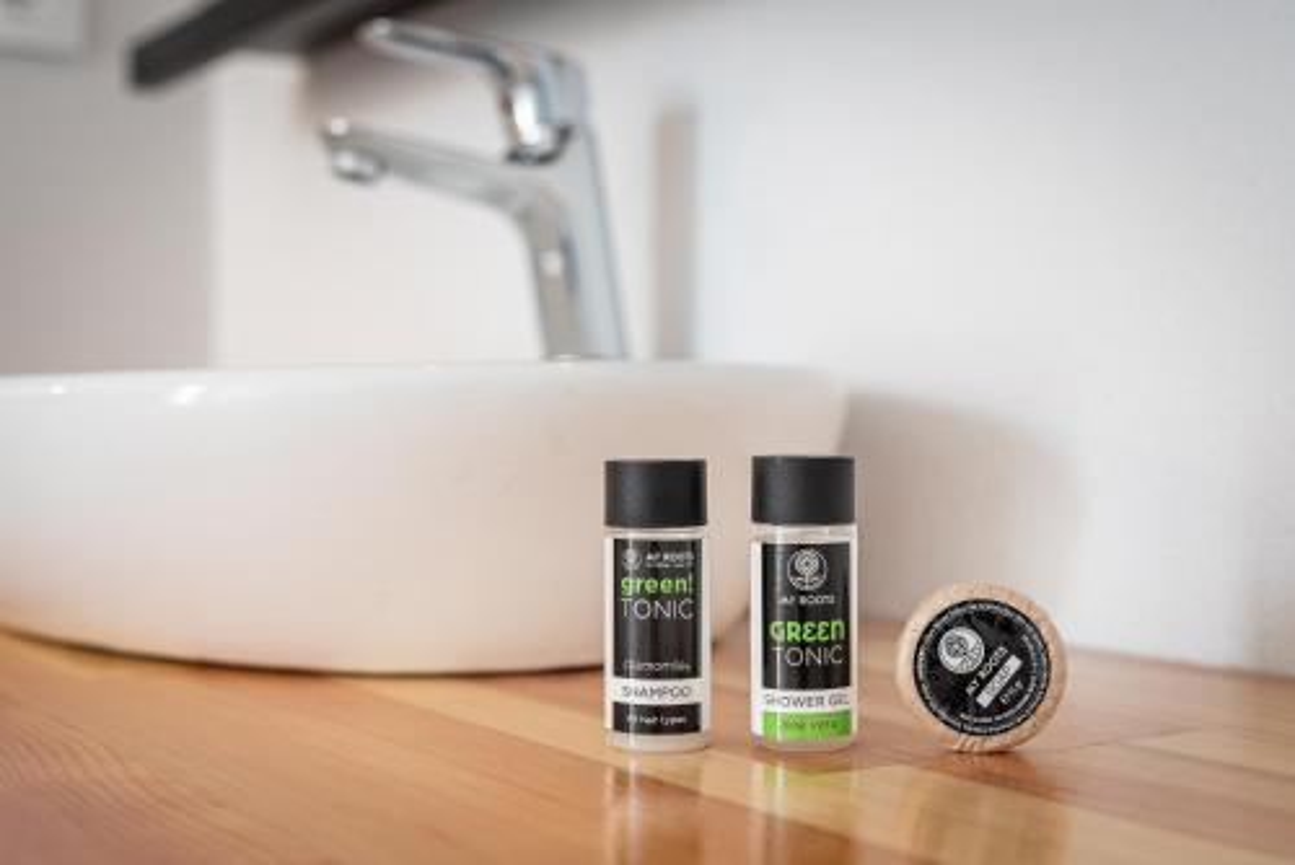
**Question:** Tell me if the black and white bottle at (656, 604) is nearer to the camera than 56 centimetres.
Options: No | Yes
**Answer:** No

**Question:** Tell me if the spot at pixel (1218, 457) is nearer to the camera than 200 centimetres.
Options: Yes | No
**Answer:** Yes

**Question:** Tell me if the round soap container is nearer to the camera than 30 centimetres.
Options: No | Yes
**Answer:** No

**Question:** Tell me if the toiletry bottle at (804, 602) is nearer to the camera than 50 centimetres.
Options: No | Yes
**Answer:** No

